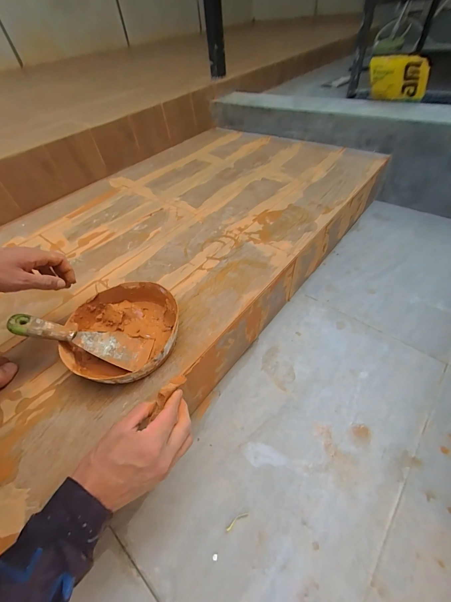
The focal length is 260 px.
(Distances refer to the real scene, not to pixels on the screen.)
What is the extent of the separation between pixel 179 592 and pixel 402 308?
0.686 metres

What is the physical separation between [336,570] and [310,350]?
0.346 metres

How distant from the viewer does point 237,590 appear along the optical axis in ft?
1.159

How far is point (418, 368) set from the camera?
53.6 centimetres

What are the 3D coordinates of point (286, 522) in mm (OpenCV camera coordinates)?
(93, 336, 394)

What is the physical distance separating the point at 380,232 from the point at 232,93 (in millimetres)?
968

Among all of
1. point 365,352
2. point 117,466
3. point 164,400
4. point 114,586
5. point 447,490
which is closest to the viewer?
point 117,466

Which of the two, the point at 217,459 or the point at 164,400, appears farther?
the point at 217,459

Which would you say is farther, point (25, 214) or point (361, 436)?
point (25, 214)

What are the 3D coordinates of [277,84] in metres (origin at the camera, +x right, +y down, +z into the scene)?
(0.322, -1.333, 1.599)

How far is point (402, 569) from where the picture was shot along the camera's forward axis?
353 millimetres

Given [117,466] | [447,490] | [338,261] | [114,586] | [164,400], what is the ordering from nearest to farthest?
1. [117,466]
2. [164,400]
3. [114,586]
4. [447,490]
5. [338,261]

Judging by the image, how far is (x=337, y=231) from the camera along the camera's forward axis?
738 mm

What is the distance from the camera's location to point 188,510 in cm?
41.5

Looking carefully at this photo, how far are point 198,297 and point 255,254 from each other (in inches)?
6.56

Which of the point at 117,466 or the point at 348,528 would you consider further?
the point at 348,528

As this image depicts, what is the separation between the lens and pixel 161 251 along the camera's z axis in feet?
2.007

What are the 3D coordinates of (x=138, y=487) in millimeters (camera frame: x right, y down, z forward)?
(-90, 192, 268)

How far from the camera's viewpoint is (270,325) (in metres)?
0.627

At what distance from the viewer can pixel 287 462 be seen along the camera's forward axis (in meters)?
0.446

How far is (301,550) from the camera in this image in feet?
1.221

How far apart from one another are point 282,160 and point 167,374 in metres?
0.835

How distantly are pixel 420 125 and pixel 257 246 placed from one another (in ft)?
2.126
